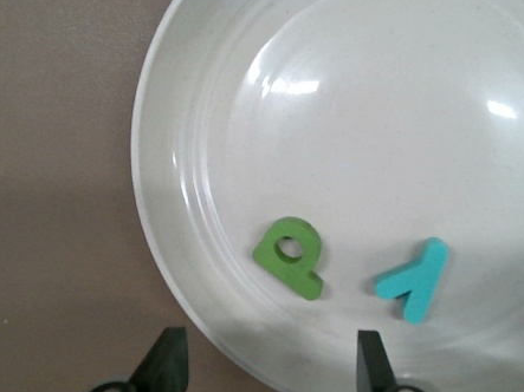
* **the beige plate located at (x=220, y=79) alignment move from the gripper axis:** 2.2 cm to the left; 10.0 cm up
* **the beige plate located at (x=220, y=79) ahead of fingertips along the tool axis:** 2.9 cm
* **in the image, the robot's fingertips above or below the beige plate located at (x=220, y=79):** below
